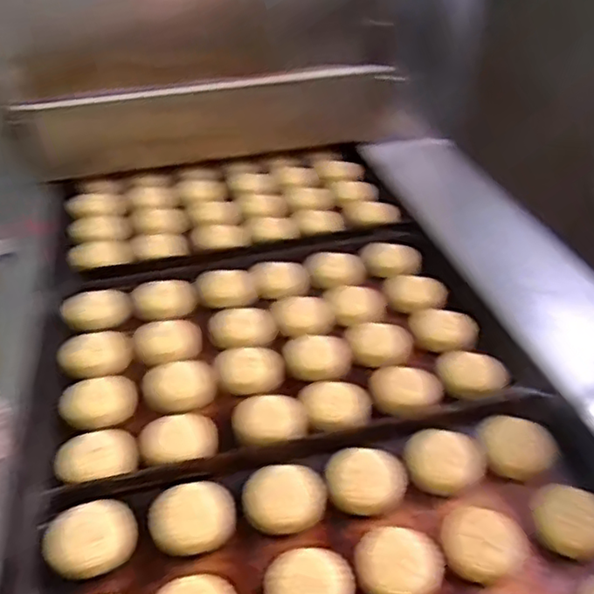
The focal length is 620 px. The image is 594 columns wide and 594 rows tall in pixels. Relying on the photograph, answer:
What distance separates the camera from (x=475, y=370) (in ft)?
2.573

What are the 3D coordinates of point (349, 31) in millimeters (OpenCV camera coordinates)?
(101, -508, 1185)

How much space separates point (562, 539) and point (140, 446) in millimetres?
459

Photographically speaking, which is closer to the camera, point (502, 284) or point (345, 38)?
point (502, 284)

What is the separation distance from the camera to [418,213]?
3.608 ft

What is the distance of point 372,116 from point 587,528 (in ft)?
2.938

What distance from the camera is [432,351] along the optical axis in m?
0.874

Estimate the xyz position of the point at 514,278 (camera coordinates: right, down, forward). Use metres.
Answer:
(0.367, -0.032, 1.048)

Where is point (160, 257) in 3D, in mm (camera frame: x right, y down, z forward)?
(-225, -66, 1020)

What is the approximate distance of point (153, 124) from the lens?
1171 mm

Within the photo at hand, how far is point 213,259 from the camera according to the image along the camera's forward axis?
1.001m

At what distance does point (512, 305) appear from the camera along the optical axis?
102.8cm

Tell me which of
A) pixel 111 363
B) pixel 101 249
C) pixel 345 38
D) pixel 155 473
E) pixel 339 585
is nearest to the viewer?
pixel 339 585

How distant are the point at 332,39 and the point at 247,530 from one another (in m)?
0.920

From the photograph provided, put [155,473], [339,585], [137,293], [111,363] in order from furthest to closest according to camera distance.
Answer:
[137,293], [111,363], [155,473], [339,585]

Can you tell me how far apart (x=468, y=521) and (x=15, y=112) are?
39.30 inches

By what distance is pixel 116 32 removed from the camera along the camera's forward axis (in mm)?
1091

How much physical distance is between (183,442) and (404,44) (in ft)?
2.979

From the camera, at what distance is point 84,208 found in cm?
115.2

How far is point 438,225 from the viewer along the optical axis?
1.082 metres

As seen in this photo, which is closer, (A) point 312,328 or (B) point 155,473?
(B) point 155,473

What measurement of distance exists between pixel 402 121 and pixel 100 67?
607mm

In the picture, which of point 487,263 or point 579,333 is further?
point 487,263
